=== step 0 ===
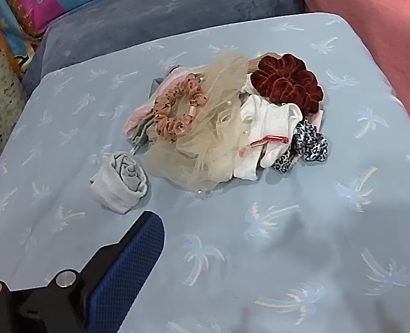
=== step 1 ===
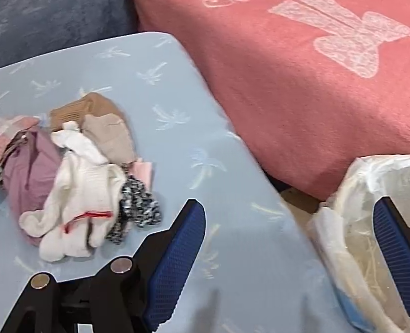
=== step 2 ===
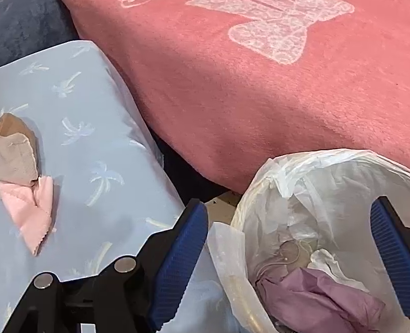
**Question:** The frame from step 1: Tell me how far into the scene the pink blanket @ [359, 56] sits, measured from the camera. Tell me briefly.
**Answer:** Close to 39.6 cm.

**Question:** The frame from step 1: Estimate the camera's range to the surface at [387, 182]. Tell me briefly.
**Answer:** About 34.3 cm.

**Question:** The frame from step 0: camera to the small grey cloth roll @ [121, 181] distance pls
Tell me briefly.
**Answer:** Somewhere near 31.9 cm.

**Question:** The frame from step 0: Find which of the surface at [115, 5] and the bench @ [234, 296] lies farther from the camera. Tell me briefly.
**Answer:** Farther: the surface at [115, 5]

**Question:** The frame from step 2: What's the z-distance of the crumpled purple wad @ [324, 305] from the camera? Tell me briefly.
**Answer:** Close to 33.7 cm.

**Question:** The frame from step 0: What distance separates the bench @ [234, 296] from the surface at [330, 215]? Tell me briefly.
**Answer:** I get 11.7 cm.

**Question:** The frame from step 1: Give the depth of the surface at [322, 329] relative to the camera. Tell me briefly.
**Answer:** It's about 22.6 cm away.

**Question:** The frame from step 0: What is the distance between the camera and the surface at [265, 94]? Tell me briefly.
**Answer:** About 33.1 cm.

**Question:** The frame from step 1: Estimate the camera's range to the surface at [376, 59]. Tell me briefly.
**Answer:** It's 39.9 cm away.

